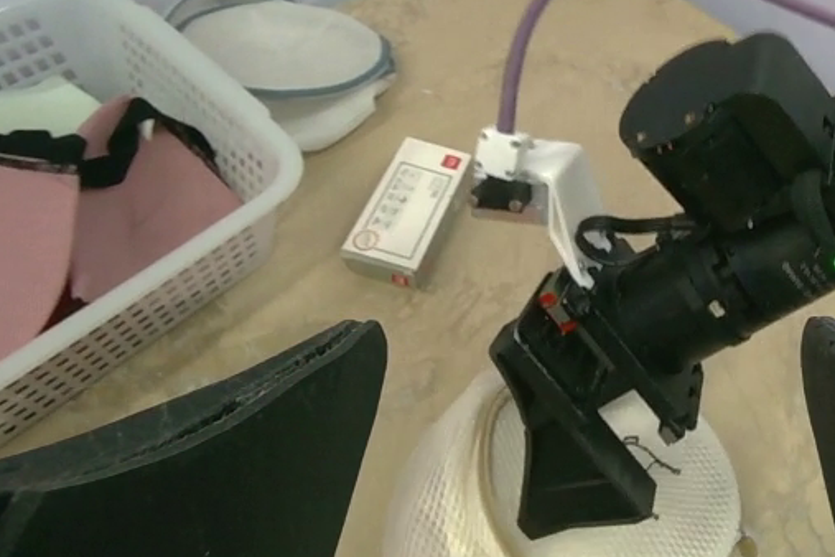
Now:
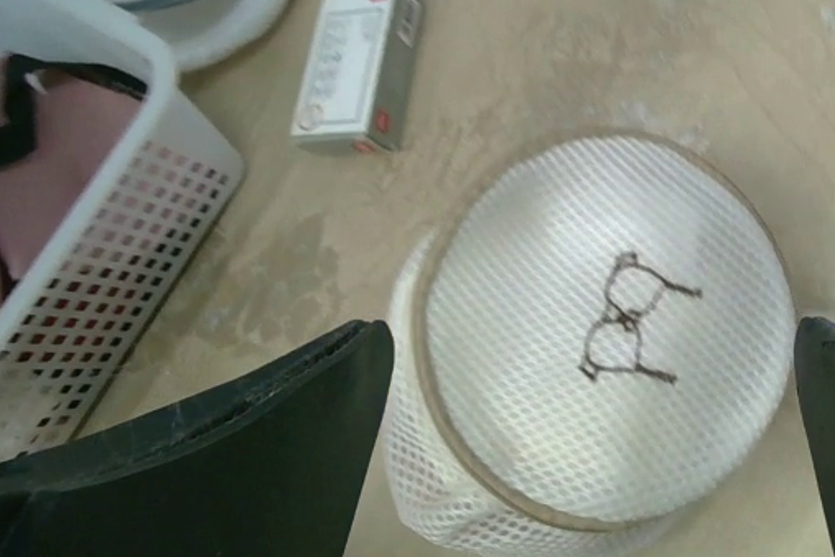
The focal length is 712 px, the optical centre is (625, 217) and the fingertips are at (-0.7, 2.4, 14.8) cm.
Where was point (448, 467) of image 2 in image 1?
[464, 542]
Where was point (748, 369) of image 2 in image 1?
[708, 530]
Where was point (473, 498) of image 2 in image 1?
out of view
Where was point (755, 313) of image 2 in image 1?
[715, 497]
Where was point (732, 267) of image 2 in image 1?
[703, 464]
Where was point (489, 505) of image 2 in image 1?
out of view
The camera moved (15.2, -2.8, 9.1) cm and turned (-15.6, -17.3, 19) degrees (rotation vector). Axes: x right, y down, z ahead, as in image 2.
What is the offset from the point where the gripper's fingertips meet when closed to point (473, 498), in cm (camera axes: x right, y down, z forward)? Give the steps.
In image 1: out of view, so can't triangulate
Depth ≈ 27.3 cm
Right of the camera = (x - centre x) · depth / focal length = (473 - 625) · 27.3 / 712 = -5.8 cm
Down from the camera = (y - centre y) · depth / focal length = (498 - 217) · 27.3 / 712 = 10.8 cm
Offset = (right, down, depth) - fingertips = (-5.8, 10.8, 27.3) - (-0.7, 2.4, 14.8) = (-5.1, 8.4, 12.5) cm
Would the fingertips close on that exact spot? no
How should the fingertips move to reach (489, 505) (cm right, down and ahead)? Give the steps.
In image 1: out of view, so can't triangulate
Depth ≈ 27.3 cm
Right of the camera = (x - centre x) · depth / focal length = (489 - 625) · 27.3 / 712 = -5.2 cm
Down from the camera = (y - centre y) · depth / focal length = (505 - 217) · 27.3 / 712 = 11.0 cm
Offset = (right, down, depth) - fingertips = (-5.2, 11.0, 27.3) - (-0.7, 2.4, 14.8) = (-4.5, 8.6, 12.5) cm
Would the fingertips close on that exact spot? no
